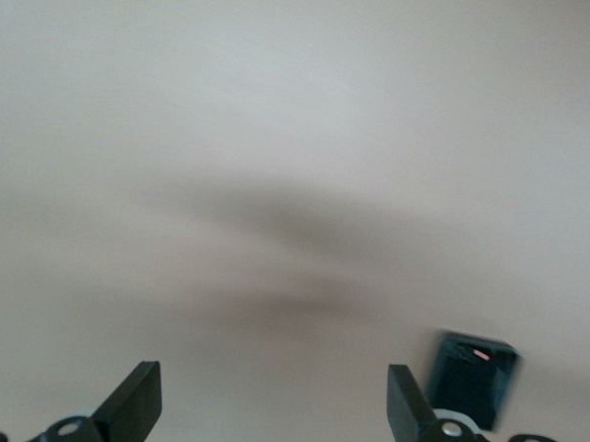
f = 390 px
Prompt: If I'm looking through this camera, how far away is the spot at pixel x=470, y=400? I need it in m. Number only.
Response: 0.338

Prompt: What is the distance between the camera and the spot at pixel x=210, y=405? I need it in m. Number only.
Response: 0.360

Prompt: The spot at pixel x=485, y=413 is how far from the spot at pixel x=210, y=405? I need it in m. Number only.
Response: 0.253

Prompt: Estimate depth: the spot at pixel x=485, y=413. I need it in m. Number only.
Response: 0.340

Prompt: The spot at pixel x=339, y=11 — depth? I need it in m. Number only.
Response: 0.287

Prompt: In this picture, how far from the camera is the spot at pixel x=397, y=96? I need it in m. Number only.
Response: 0.300

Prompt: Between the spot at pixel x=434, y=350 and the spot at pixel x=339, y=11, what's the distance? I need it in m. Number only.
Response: 0.297

